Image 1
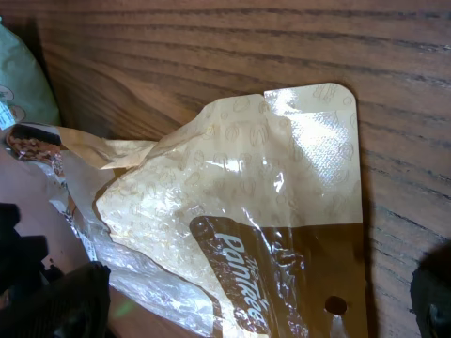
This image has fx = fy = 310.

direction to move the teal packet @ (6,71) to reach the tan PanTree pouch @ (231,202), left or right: right
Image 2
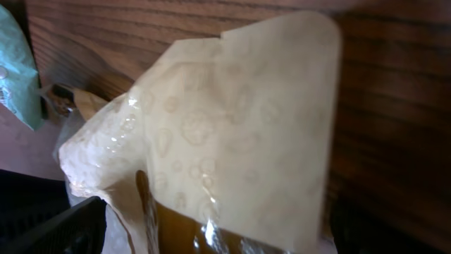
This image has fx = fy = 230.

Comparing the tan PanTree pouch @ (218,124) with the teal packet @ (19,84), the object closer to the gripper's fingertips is the tan PanTree pouch.
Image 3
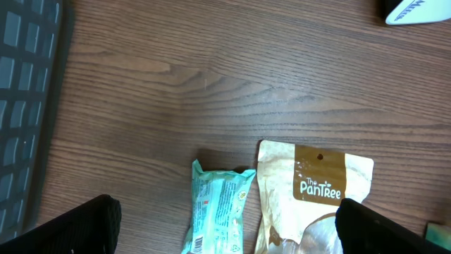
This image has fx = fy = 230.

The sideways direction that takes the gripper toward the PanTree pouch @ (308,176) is right.
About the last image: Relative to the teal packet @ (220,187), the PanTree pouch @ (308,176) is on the right in the image.
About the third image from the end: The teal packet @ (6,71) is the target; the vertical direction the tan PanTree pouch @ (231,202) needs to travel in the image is up.
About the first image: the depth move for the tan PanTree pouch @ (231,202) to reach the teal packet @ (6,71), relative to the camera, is farther
